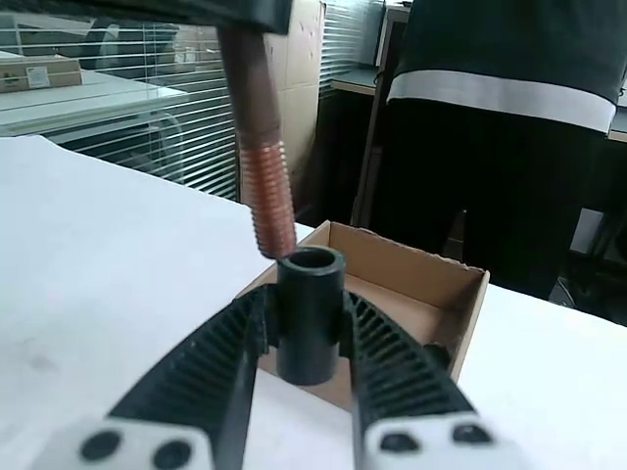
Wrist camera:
Q1. farther from camera: pixel <152, 84> or the dark sleeve at <311, 334>?
A1. pixel <152, 84>

Q2. Okay, pixel <503, 202> versus pixel <446, 294>: which one's closer to the camera?
A2. pixel <446, 294>

Q3. Can you tell if pixel <219, 131> is more than 2200 mm away from the camera?
A3. no

Q4. Camera-to-pixel <331, 259> range?
A4. 133 mm

Q5. Work out whether pixel <386, 323> or pixel <399, 444> is the more distant one.
A5. pixel <386, 323>

Q6. how far the dark sleeve at <311, 334> from pixel <503, 202>
A6. 719 mm

Q7. Now find how far pixel <399, 444> is from pixel <219, 131>.
A7. 1170 mm

